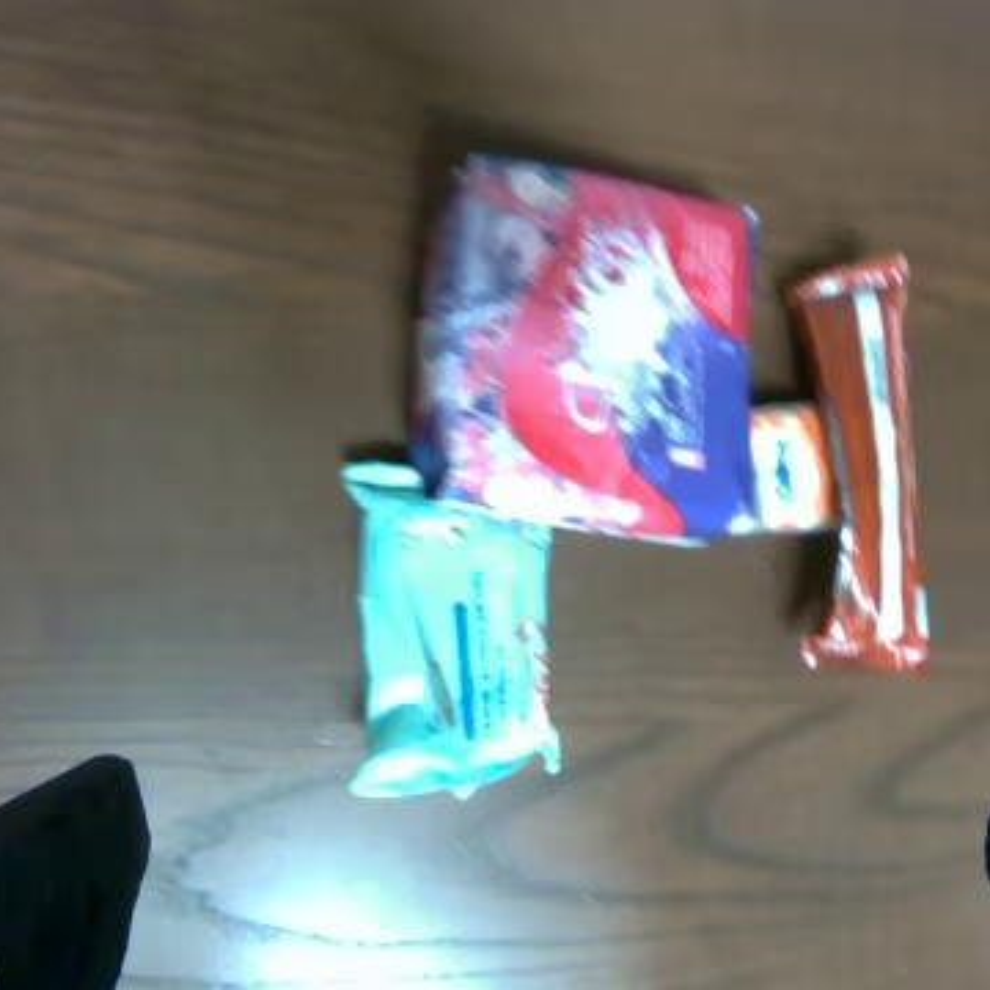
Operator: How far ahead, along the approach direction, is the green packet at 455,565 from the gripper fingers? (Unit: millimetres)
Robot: ~212 millimetres.
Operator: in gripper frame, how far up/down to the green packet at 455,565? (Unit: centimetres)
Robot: Down: 9.4 centimetres.
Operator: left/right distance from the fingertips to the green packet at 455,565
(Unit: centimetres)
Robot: Left: 3.9 centimetres.
